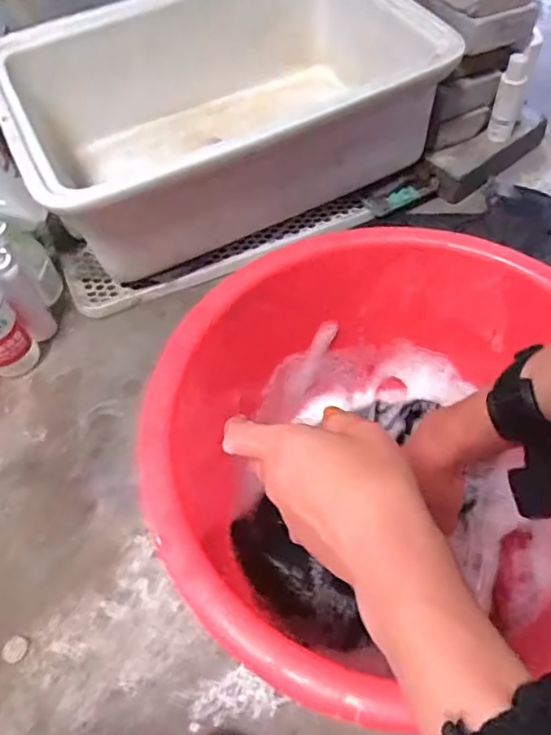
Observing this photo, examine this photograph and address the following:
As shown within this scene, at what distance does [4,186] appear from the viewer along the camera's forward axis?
74.8 cm

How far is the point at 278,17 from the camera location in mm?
921

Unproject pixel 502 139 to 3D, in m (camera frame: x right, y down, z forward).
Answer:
(0.365, -0.367, 0.904)

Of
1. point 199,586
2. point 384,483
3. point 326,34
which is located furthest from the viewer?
point 326,34

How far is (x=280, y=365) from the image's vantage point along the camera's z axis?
535 mm

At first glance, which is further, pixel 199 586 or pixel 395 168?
pixel 395 168

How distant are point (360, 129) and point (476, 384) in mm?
391

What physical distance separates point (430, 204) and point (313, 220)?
18.6 cm

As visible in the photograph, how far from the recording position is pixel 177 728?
544mm

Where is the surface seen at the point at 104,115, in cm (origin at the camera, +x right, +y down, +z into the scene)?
(-27.6, -40.7, 93.0)

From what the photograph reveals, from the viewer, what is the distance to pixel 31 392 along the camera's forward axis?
76.0 cm

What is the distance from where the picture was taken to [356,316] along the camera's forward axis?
1.719 feet

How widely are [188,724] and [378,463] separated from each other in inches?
16.30

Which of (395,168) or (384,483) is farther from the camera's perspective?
(395,168)

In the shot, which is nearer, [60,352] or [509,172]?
[60,352]

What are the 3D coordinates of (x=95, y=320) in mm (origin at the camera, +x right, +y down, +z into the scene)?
(-247, -66, 806)

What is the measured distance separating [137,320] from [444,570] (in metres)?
0.659

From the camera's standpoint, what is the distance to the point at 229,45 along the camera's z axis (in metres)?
0.938

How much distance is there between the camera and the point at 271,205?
2.645 ft

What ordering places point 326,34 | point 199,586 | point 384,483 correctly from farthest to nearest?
point 326,34 > point 199,586 > point 384,483

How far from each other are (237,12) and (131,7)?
164mm

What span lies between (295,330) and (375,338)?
3.25 inches

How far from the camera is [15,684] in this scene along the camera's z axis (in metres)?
0.572
